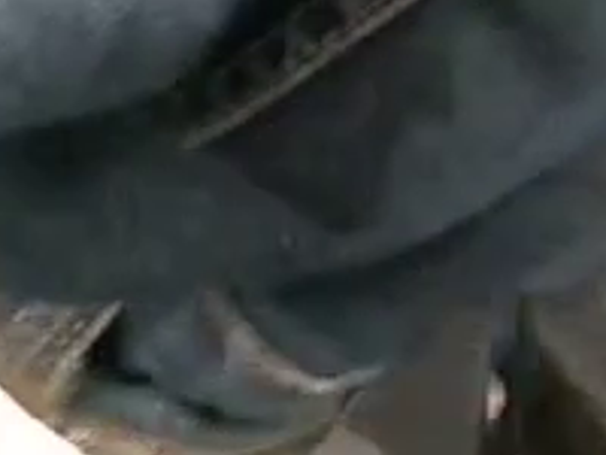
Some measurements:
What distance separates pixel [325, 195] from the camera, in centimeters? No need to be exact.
about 12 cm
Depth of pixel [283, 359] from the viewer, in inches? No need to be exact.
about 5 in
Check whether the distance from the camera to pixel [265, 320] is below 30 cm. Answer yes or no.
yes
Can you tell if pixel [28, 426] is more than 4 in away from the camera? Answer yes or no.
yes
